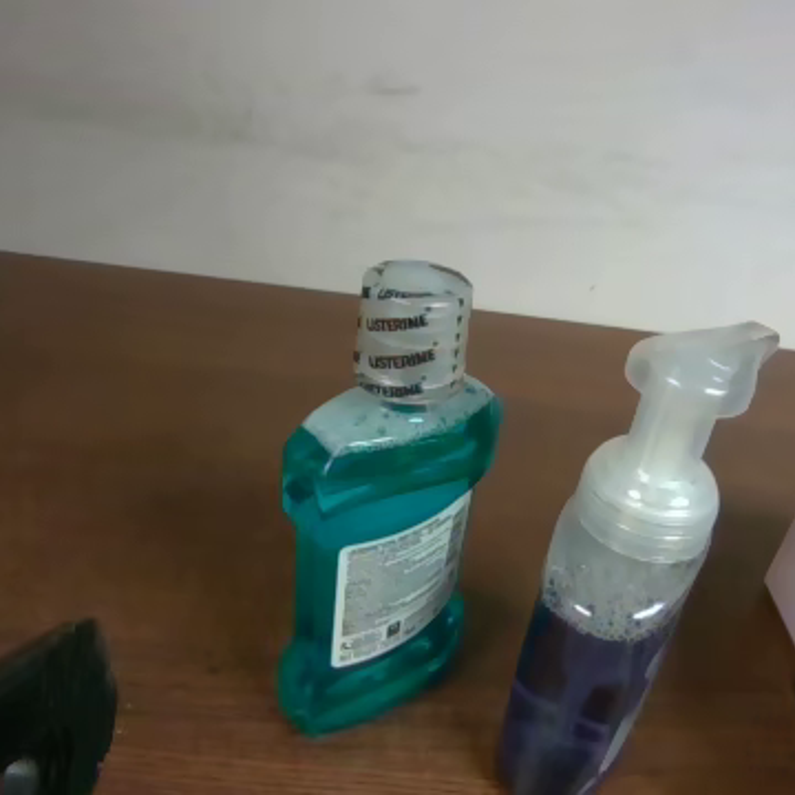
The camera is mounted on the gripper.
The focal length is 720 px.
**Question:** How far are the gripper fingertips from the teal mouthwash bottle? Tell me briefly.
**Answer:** approx 11.3 centimeters

